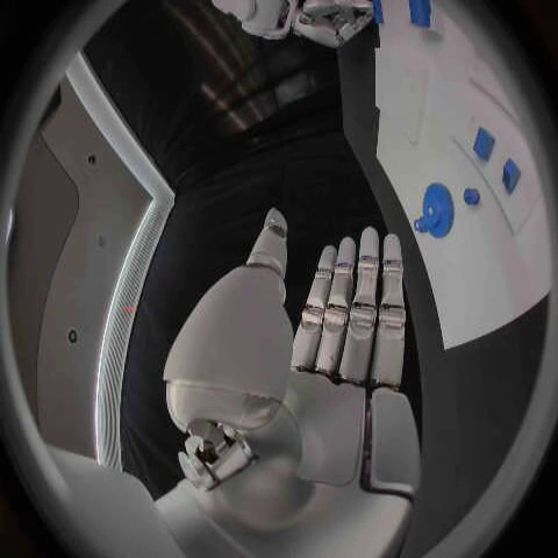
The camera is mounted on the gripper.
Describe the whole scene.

A silver-grey robotic hand reaches up from the bottom of a round, fisheye-style view, with part of another robotic hand at the top. On the right is a white surface with several blue pieces on it, and on the left is a grey panel with a bright ribbed strip along its edge. The area between them is mostly black.

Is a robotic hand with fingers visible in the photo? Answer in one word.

Yes

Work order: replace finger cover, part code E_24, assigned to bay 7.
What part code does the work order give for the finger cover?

The part code for the finger cover is E_24.

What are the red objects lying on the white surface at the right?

They're blue, not red: a round piece and some small blocks.

am i right that the spot at (144,285) is further from camera than the point at pixel (267,164)

yes

